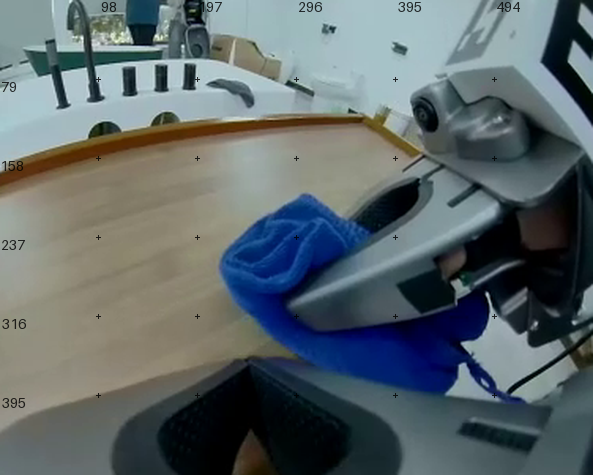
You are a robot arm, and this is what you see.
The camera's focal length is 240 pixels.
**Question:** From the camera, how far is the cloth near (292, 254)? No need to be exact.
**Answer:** 0.12 meters.

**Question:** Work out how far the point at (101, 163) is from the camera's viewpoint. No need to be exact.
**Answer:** 0.17 meters or so.

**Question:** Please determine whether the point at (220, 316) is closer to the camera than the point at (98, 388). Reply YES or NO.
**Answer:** NO

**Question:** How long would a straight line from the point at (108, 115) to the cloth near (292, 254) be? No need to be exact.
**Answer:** I'd say 0.77 meters.

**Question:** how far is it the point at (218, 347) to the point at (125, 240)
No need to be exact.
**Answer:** My estimate is 0.09 meters.

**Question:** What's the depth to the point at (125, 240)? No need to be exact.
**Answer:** It's 0.13 meters away.

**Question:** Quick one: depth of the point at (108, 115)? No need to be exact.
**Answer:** Somewhere near 0.52 meters.

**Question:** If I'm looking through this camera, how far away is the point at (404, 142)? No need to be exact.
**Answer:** That's 0.41 meters.

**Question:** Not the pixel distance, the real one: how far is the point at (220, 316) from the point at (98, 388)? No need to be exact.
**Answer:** The distance is about 0.08 meters.

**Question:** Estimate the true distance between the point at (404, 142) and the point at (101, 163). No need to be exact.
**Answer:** They're about 0.45 meters apart.

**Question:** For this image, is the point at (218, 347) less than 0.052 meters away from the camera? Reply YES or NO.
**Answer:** NO

